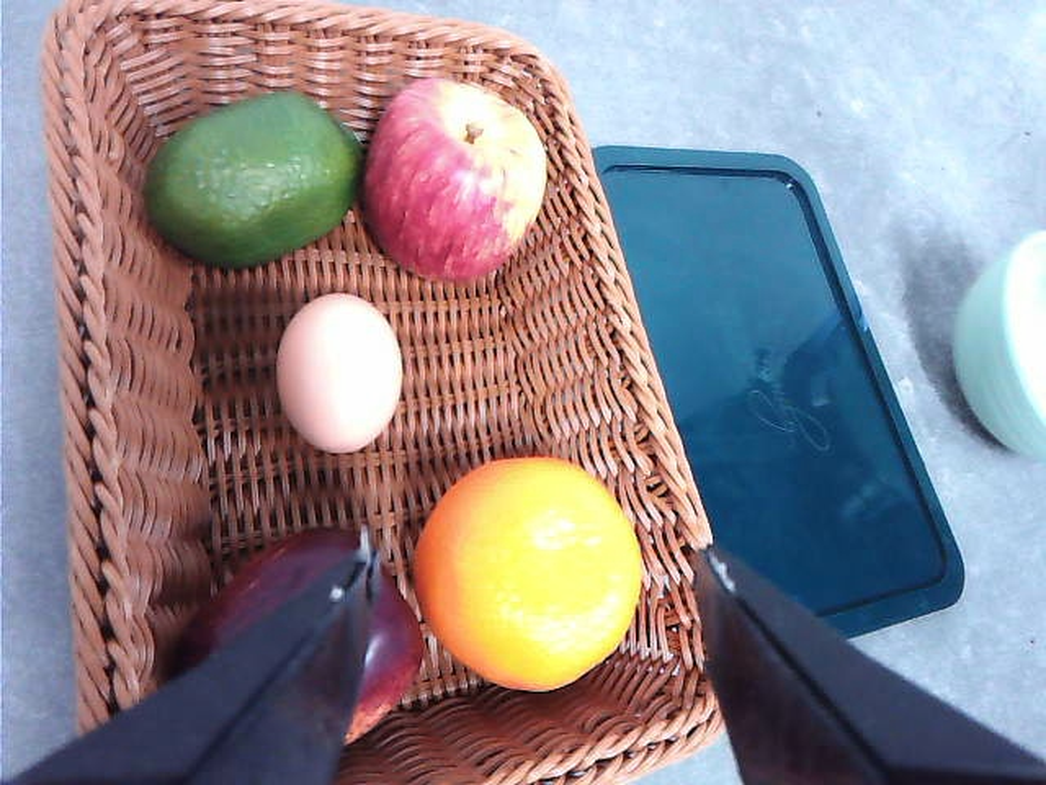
[request] How wide is the egg seen at <339, 363> where the fingers would close on it? No need to be exact.
[reply] 43 mm
[request] Who is nearer to the camera, the egg seen at <339, 363> or the basket seen at <528, 360>?
[reply] the egg
[request] I'm curious how long the avocado seen at <255, 179> is. No need to be exact.
[reply] 80 mm
[request] How far is the egg seen at <339, 363> away from the basket seen at <528, 360>? No need to be exact.
[reply] 94 mm
